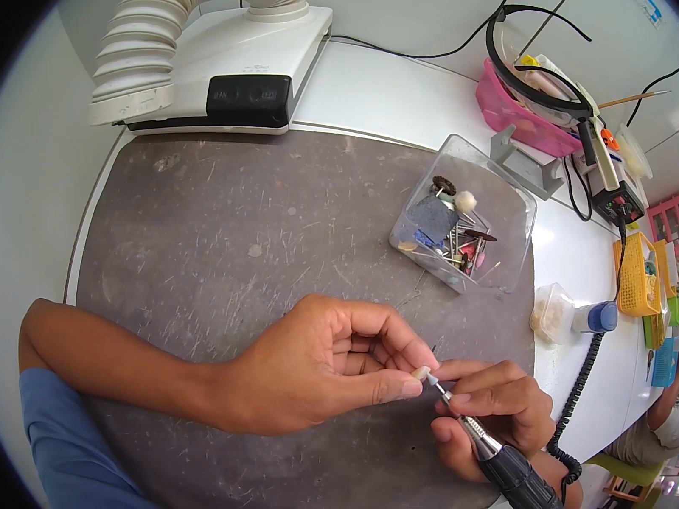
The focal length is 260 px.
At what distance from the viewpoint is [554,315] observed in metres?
0.207

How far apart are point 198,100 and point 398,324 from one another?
0.775 feet

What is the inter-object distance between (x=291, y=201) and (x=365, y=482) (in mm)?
249

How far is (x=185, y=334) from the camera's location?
0.569 ft

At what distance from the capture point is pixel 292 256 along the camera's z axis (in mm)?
200

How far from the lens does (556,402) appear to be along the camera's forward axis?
0.190 metres

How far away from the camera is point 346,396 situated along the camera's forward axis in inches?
4.67

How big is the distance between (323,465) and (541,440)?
16.2 cm

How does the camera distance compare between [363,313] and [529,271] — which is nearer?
[363,313]

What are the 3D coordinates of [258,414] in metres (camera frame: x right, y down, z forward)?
(-0.042, 0.077, 0.106)

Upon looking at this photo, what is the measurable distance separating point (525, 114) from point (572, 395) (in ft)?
1.150

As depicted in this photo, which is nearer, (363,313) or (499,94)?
(363,313)

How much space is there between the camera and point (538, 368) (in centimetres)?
19.8

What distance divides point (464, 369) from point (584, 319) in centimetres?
20.3

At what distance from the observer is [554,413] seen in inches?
7.27

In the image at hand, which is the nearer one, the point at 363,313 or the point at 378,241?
the point at 363,313

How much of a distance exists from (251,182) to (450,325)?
210 millimetres

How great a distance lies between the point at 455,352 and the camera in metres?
0.193

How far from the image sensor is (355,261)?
0.204m

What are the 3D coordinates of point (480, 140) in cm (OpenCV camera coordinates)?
(16.7, -14.2, 26.2)

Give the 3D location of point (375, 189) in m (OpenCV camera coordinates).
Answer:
(0.031, -0.057, 0.223)
